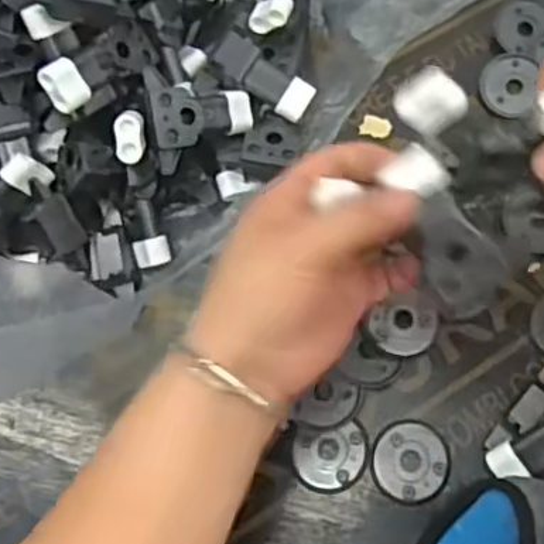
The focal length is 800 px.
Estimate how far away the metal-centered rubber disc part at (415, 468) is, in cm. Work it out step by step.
Edges: (410, 420), (410, 506)
True size ≈ 4.5 cm
Apparent size = 506 - 420 = 86 px
Distance from the camera = focal length * true size / apparent size = 800 * 4.5 / 86 = 41.9 cm
